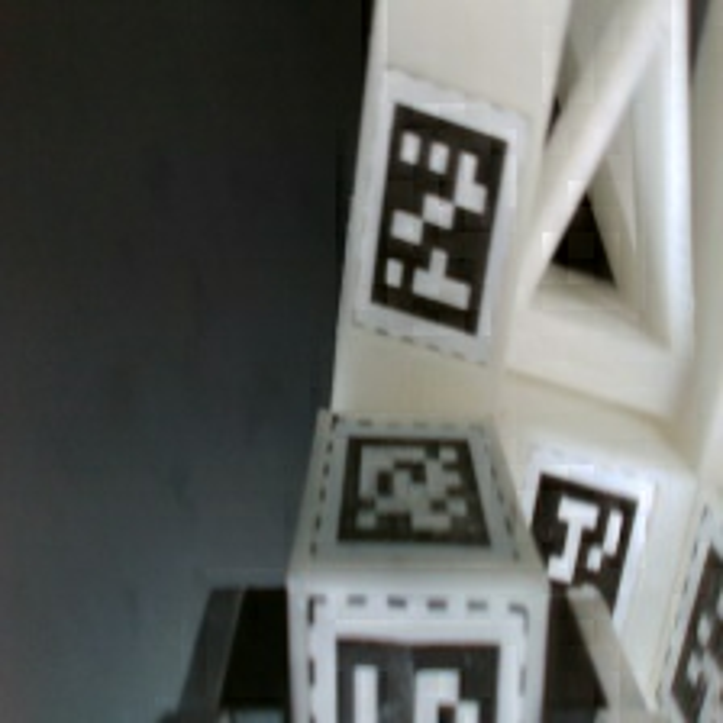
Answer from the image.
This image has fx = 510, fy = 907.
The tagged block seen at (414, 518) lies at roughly 6.9 cm from the camera.
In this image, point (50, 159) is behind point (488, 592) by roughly 12.2 cm.
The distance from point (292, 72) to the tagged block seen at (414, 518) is 13.3 cm.
